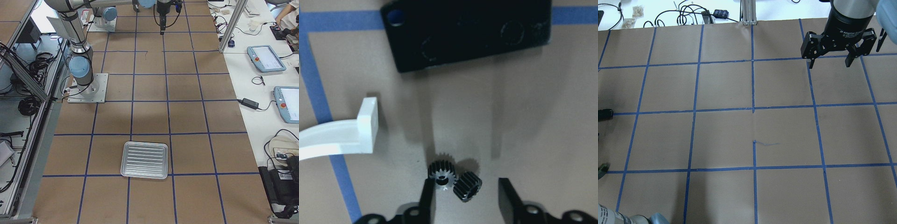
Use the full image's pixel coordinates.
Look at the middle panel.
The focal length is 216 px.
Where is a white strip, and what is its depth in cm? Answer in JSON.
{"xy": [351, 135], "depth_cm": 13.0}
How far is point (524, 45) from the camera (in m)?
0.12
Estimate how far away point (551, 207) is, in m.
0.21
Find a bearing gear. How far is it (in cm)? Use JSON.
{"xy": [442, 171], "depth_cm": 16.1}
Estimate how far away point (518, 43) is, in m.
0.12
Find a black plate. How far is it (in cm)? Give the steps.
Location: (467, 32)
Endpoints: (387, 36), (550, 36)
Size in pixels = 550 - 387 = 163 px
True size ≈ 8.9 cm
Depth = focal length × true size / size in pixels = 216 × 8.9 / 163 = 11.8 cm
